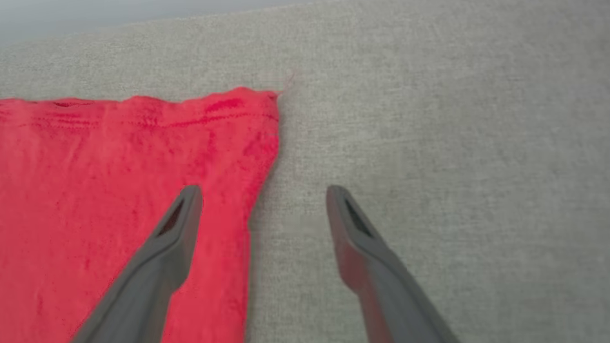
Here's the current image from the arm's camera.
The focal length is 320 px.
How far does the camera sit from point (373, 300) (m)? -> Point (373, 300) sits about 0.076 m away.
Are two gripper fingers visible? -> Yes, two are visible.
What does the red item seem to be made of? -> It seems to be made of soft fabric.
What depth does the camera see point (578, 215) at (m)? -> Maybe 0.169 m.
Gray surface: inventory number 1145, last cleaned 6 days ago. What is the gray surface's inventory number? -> 1145
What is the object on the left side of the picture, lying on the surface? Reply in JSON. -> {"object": "red cloth"}
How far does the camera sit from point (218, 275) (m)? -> Around 0.158 m.
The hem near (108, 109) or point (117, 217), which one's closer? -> Point (117, 217), by the look of it.
